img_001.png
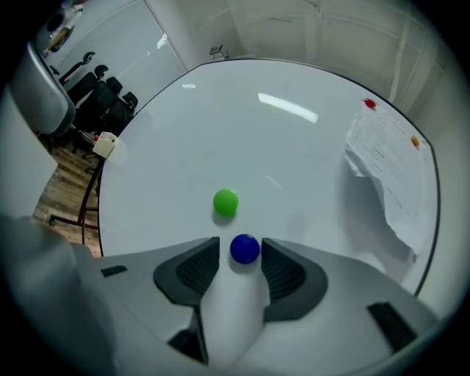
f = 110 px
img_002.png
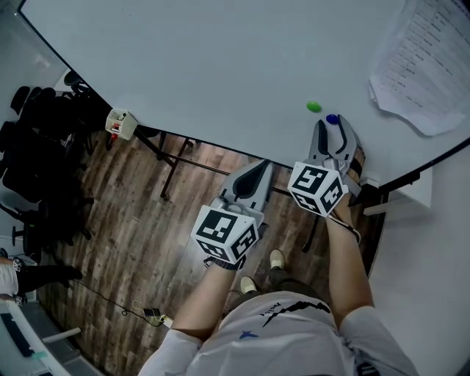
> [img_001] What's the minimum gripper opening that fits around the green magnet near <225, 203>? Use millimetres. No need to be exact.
28 mm
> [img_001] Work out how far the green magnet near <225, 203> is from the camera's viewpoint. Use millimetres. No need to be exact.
119 mm
